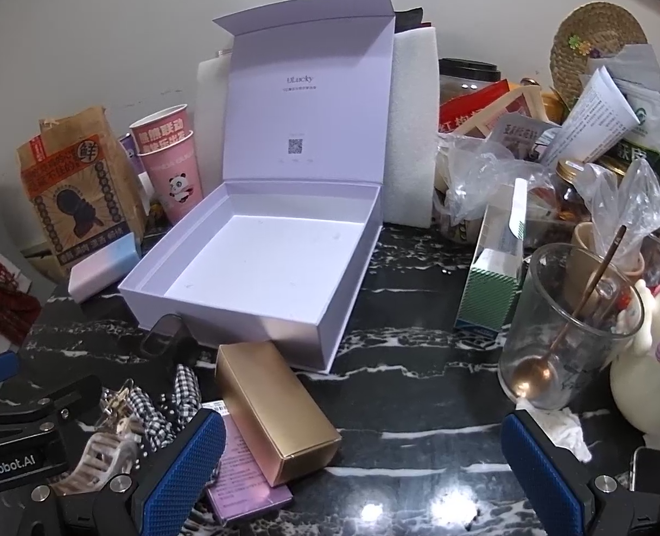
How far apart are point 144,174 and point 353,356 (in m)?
0.53

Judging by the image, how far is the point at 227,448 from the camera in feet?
0.64

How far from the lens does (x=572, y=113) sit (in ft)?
1.08

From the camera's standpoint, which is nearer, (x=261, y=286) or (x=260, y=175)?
(x=261, y=286)

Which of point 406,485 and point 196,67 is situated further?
point 196,67

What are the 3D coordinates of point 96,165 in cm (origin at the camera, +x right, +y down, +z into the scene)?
(-33.1, -15.5, 37.3)

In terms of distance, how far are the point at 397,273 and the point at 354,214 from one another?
0.356ft

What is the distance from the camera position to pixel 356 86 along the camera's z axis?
36.1 centimetres

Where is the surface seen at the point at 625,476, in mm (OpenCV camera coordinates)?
(233, 158, 145)

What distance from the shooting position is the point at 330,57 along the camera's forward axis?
360mm

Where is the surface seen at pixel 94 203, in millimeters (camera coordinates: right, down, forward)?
(-346, -107, 397)

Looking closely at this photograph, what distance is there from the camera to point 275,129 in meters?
0.41

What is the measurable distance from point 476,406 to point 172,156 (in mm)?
468

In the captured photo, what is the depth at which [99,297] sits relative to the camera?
0.39 meters

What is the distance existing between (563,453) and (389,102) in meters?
0.38

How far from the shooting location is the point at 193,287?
0.36 metres

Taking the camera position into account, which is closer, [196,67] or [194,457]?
[194,457]

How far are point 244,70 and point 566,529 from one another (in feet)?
1.71

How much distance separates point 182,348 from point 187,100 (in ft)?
1.89

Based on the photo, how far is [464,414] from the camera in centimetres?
22.1

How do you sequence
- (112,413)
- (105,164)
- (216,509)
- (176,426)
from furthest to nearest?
(105,164)
(112,413)
(176,426)
(216,509)

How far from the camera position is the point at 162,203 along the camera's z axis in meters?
0.47

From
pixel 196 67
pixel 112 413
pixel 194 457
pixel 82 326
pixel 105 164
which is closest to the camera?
pixel 194 457
